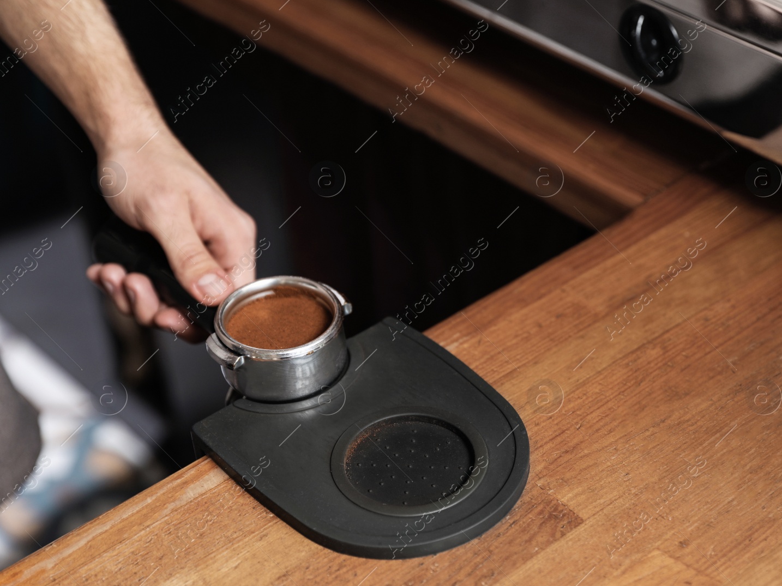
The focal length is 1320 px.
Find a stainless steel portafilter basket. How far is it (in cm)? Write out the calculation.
Position in the image: (288, 361)
Opposite edges: (215, 359), (344, 335)
Apparent span = √((344 - 215)² + (359 - 335)²) = 131 px
Real span ≈ 6.8 cm
Distance from the camera = focal length · real span / apparent span = 1320 · 6.8 / 131 = 68.5 cm
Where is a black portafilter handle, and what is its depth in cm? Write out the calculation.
Position in the image: (150, 266)
Opposite edges: (103, 227), (214, 330)
Apparent span = √((214 - 103)² + (330 - 227)²) = 151 px
Real span ≈ 9.7 cm
Distance from the camera = focal length · real span / apparent span = 1320 · 9.7 / 151 = 84.8 cm
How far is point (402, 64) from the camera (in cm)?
93.1
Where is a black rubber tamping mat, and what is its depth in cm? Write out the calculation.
Position in the image: (382, 452)
Opposite edges: (203, 452), (528, 449)
Apparent span = √((528 - 203)² + (452 - 449)²) = 325 px
Real span ≈ 16.5 cm
Distance from the camera = focal length · real span / apparent span = 1320 · 16.5 / 325 = 67.0 cm
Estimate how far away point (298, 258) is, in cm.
87.1
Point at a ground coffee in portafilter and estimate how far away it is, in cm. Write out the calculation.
Position in the image: (279, 319)
Opposite edges: (224, 328), (330, 311)
Apparent span = √((330 - 224)² + (328 - 311)²) = 107 px
Real span ≈ 5.7 cm
Distance from the camera = focal length · real span / apparent span = 1320 · 5.7 / 107 = 70.3 cm
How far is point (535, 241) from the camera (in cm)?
87.5
